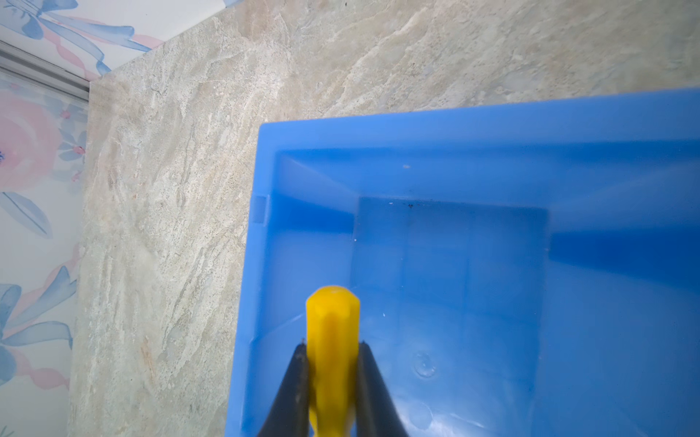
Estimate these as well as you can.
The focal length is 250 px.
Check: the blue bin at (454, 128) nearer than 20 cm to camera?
yep
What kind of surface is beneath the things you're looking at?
A beige, marble-patterned surface
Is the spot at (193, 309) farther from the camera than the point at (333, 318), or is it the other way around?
spot at (193, 309)
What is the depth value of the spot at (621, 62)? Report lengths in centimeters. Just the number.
14.1
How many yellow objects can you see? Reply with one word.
One
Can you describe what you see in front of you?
I'm looking down at a blue plastic bin resting on a beige, stone-patterned surface. A yellow object is between the dark fingers of my gripper, above the bin. Along the left side there is a pale covering with pink flowers and blue ribbons or leaves.
